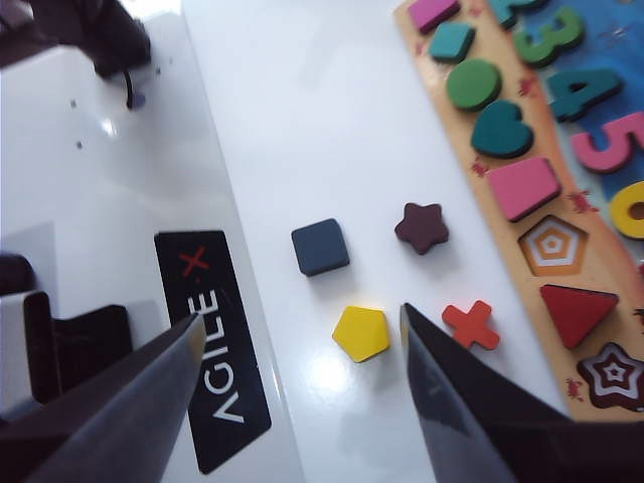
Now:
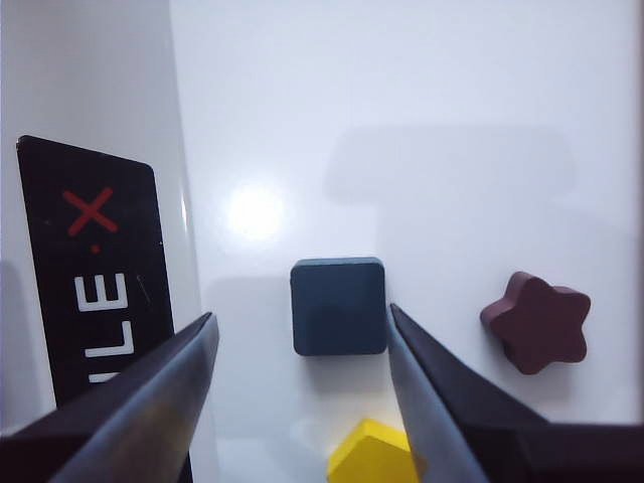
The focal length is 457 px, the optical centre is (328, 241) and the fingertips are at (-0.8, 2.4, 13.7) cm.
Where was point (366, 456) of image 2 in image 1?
[349, 317]
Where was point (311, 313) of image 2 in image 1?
[305, 250]
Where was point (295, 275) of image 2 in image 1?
[294, 234]
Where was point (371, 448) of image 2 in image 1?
[351, 312]
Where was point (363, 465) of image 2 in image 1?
[350, 322]
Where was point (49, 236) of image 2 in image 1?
[173, 280]
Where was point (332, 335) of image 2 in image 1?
[318, 257]
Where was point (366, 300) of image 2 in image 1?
[331, 235]
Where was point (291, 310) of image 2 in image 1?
[295, 254]
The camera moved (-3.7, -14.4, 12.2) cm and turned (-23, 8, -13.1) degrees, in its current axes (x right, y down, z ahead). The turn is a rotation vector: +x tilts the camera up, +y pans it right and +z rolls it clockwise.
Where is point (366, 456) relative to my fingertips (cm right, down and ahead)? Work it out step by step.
Same point in image 1: (349, 317)
Lens distortion: small
Corrected for the turn = (349, 317) rotated by (23, -8, 13.1) degrees = (288, 127)
Parallax in y = 127 − 456 = -329 px
Pixels from centre = 127 − 241 = -114 px
Depth = (focal length × move down − pixels from centre × move ahead) ÷ parallax = (457 × (-14.4) − (-114) × 12.2) ÷ (-329) = (-6580.8 − (-1390.8)) ÷ (-329) = -5190 ÷ (-329) = 15.8 cm
Right of the camera = (x − centre x) × depth ÷ focal length = (366 − 328) × 15.8 ÷ 457 = 1.3 cm
Down from the camera = (y − centre y) × depth ÷ focal length = (456 − 241) × 15.8 ÷ 457 = 7.4 cm
From the fingertips = (right, down, depth) − fingertips = (1.3, 7.4, 15.8) − (-0.8, 2.4, 13.7) = (2.1, 5.0, 2.1) cm
Would closing now pinch that exact spot? no
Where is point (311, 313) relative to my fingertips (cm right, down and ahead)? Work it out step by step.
Same point in image 1: (305, 250)
Lens distortion: small
Corrected for the turn = (305, 250) rotated by (23, -8, 13.1) degrees = (256, 43)
Parallax in y = 43 − 313 = -270 px
Pixels from centre = 43 − 241 = -198 px
Depth = (focal length × move down − pixels from centre × move ahead) ÷ parallax = (457 × (-14.4) − (-198) × 12.2) ÷ (-270) = (-6580.8 − (-2415.6)) ÷ (-270) = -4165.2 ÷ (-270) = 15.4 cm
Right of the camera = (x − centre x) × depth ÷ focal length = (311 − 328) × 15.4 ÷ 457 = -0.6 cm
Down from the camera = (y − centre y) × depth ÷ focal length = (313 − 241) × 15.4 ÷ 457 = 2.4 cm
From the fingertips = (right, down, depth) − fingertips = (-0.6, 2.4, 15.4) − (-0.8, 2.4, 13.7) = (0.2, 0.0, 1.7) cm
Would closing now pinch that exact spot? no
